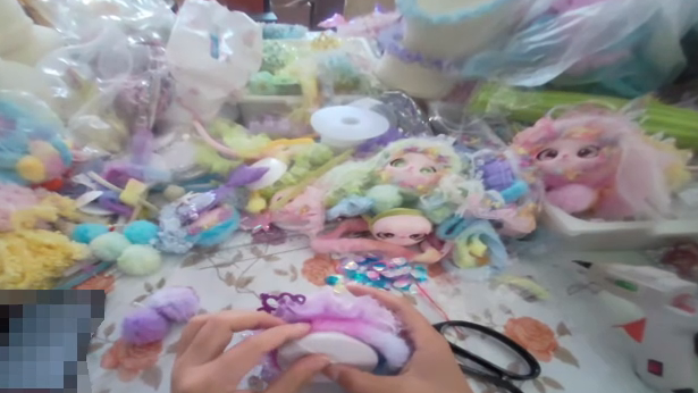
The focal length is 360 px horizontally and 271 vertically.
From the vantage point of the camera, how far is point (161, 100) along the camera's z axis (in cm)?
49.6

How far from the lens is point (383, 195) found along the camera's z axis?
1.258 feet

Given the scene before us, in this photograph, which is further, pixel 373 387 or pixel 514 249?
pixel 514 249

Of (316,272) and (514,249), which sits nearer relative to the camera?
(316,272)

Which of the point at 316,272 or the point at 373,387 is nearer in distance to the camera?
the point at 373,387

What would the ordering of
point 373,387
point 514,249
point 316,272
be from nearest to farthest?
1. point 373,387
2. point 316,272
3. point 514,249

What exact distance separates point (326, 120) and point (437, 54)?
0.18m

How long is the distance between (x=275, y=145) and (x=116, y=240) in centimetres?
22.4

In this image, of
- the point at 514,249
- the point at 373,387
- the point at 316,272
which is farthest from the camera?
the point at 514,249

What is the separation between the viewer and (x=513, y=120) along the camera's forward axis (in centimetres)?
50.7

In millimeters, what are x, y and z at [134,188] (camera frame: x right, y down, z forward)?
(-239, -14, 383)

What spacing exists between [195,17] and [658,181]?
1.871 ft

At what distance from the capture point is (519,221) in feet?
1.20

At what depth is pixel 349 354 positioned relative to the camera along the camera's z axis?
21.1 cm

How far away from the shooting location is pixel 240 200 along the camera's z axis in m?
0.41

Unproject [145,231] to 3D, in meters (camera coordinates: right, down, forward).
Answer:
(-0.206, 0.044, 0.337)

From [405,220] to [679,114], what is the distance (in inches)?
14.23

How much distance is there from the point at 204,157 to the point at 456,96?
0.38 m

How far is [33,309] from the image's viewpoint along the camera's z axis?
0.23 meters

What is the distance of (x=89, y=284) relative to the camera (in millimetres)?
300

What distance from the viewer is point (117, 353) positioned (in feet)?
0.79

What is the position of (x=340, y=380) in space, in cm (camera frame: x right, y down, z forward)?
(-0.4, 15.5, 20.0)

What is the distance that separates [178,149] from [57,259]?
23.7 centimetres
